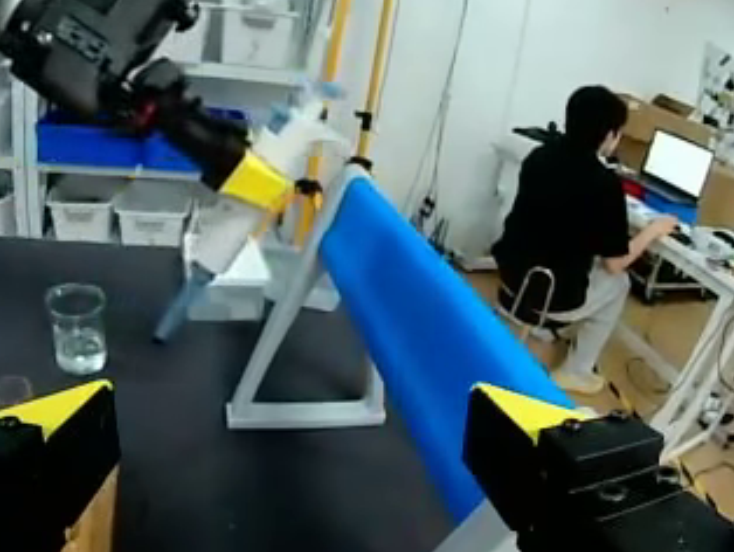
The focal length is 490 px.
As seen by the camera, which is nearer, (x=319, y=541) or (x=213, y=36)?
(x=319, y=541)

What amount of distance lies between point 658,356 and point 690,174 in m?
0.782

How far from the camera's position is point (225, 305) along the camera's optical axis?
615mm

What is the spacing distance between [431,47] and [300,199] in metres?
1.148

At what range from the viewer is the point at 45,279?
59.1cm

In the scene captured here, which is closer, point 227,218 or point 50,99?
point 50,99

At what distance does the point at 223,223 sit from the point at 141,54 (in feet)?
0.392

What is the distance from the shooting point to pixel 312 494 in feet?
1.363

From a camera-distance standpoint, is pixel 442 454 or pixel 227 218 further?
pixel 227 218

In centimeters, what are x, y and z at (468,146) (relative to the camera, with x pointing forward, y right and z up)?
(274.1, 59.9, 73.1)

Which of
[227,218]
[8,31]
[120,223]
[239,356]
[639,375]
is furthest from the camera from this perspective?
[639,375]

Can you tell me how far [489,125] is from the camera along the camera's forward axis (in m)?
2.726

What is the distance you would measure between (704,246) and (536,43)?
171.6 centimetres

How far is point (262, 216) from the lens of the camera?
0.309m

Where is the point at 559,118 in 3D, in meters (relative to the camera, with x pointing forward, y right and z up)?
(2.861, 1.254, 0.955)

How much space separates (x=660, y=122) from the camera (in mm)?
2746

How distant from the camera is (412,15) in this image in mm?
2266

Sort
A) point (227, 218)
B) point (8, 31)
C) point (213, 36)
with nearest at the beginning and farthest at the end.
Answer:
point (8, 31) < point (227, 218) < point (213, 36)

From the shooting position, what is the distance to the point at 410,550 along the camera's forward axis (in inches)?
14.91

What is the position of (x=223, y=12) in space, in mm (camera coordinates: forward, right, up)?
(1558, -506, 955)

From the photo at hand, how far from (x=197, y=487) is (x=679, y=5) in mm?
4115

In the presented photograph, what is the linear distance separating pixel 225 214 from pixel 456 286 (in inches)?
6.05

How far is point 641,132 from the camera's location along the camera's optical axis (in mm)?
2734
